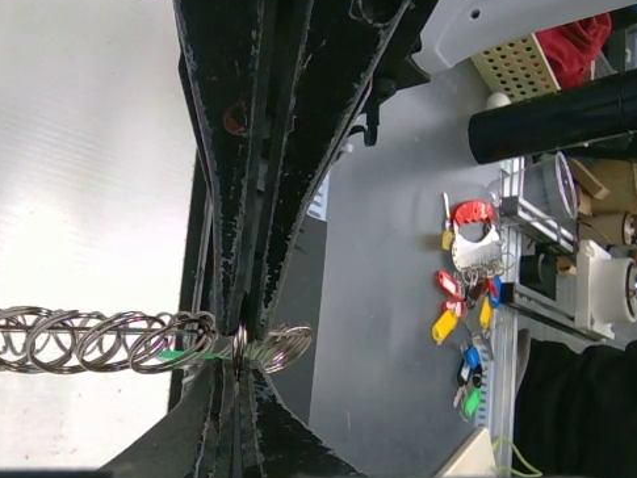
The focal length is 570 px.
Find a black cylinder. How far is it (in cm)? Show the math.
Location: (617, 105)
Opposite edges: (562, 90), (577, 143)
Apparent size = sqrt((577 - 562)^2 + (143 - 90)^2) = 55 px
Real size ≈ 6.5 cm
Distance = focal length * real size / apparent size = 570 * 6.5 / 55 = 67.4 cm
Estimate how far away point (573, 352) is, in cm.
100.1
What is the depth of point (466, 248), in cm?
72.3
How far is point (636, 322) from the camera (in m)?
0.978
